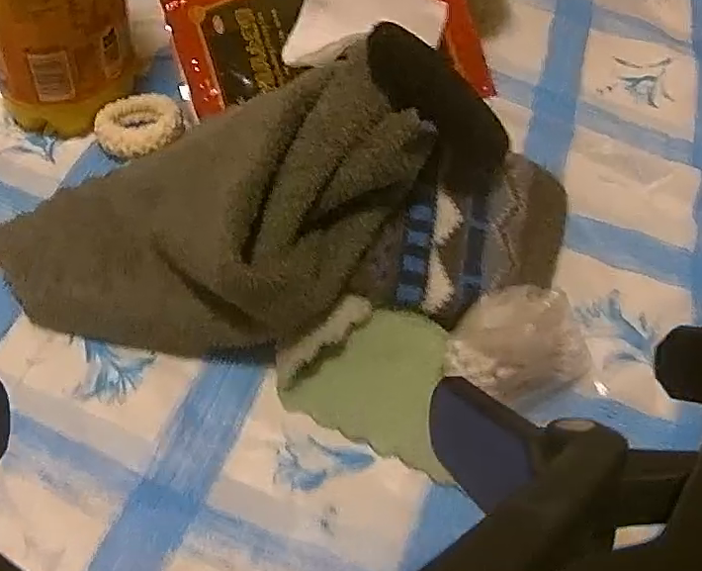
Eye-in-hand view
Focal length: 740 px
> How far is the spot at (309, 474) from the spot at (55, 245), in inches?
6.6 in
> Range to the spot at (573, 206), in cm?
41.4 cm
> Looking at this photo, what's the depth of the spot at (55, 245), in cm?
34.7 cm
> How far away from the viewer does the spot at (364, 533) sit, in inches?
12.0 in
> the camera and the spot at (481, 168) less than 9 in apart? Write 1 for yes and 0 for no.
0
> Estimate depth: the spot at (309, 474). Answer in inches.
12.4 in
